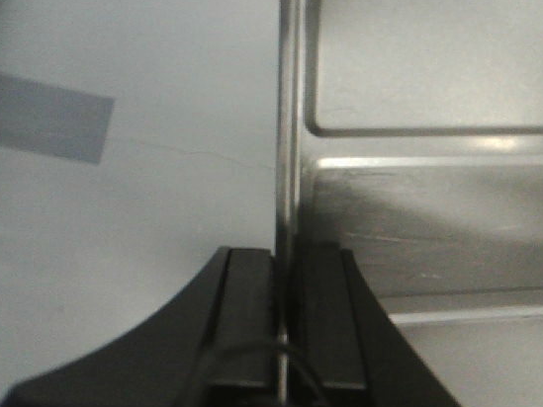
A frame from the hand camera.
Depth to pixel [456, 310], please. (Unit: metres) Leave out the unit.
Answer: 0.158
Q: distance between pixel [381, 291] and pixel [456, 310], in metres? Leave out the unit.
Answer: 0.029
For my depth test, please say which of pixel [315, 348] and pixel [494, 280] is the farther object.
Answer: pixel [494, 280]
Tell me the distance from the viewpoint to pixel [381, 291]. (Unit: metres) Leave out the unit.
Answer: 0.147
